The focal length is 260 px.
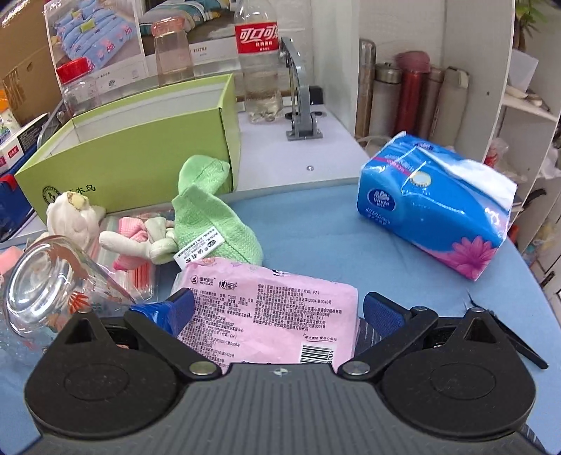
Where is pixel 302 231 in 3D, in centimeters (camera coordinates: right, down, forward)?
(1.9, 0.2, 23.7)

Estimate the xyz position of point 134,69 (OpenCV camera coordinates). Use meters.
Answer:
(-0.284, -0.309, 0.380)

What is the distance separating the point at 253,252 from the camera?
7.37 inches

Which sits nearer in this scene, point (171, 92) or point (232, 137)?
point (232, 137)

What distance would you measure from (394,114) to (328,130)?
272mm

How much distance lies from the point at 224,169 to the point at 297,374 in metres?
0.196

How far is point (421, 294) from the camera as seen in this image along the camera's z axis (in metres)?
0.182

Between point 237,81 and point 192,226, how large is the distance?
0.321 m

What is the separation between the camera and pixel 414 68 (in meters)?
0.426

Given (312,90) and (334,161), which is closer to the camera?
(334,161)

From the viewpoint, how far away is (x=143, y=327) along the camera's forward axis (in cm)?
7.1

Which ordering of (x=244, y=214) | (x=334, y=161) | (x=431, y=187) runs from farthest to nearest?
(x=334, y=161), (x=244, y=214), (x=431, y=187)

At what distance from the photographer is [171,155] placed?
0.218m

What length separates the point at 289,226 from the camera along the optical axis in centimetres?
24.2

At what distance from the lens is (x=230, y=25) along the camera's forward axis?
371mm

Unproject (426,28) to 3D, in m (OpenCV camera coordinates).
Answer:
(0.332, -0.457, 0.394)

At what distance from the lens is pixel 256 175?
0.284 metres

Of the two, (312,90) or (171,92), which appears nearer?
(171,92)

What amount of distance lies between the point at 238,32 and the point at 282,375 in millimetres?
391

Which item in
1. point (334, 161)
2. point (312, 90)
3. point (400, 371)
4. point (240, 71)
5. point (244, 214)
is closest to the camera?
point (400, 371)

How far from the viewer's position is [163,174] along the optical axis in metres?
0.231

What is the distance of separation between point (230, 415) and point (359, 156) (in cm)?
30.9

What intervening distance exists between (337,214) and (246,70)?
0.258 meters
